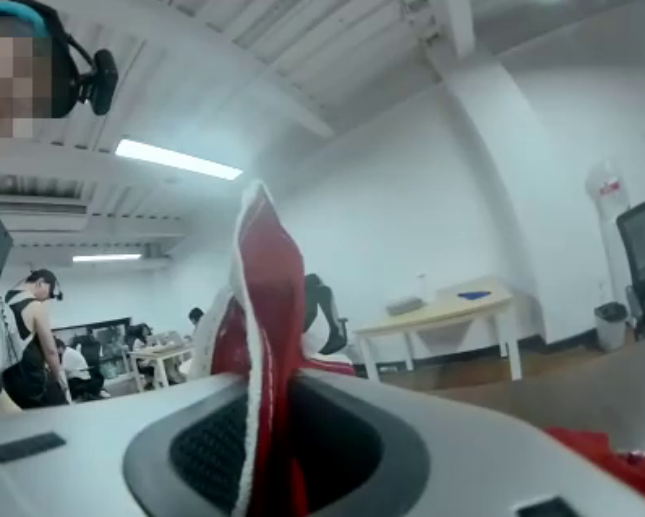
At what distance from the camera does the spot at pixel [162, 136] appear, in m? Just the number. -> 1.985
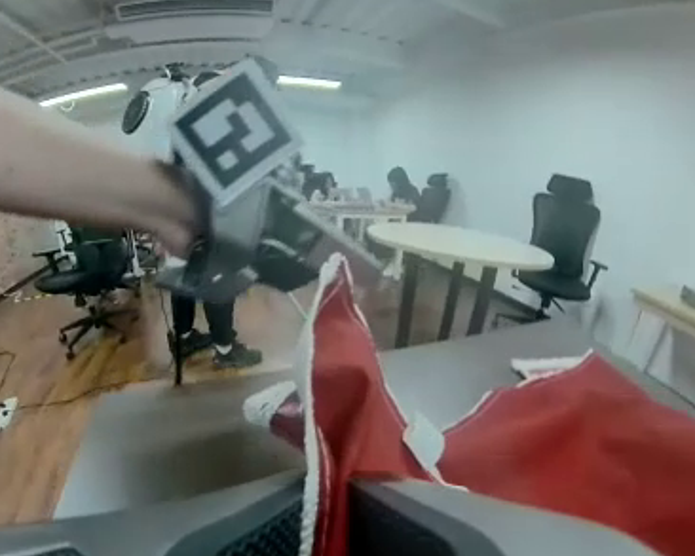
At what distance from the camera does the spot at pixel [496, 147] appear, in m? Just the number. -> 2.578
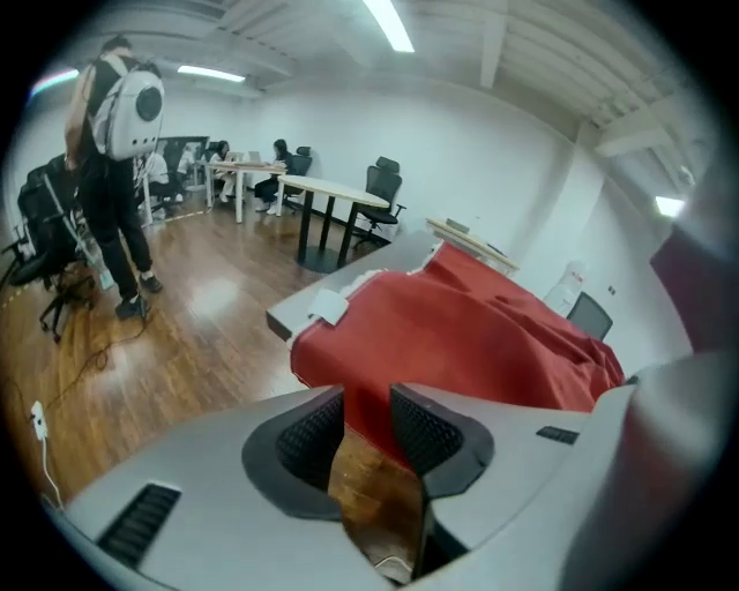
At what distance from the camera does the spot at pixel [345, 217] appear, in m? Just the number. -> 2.875
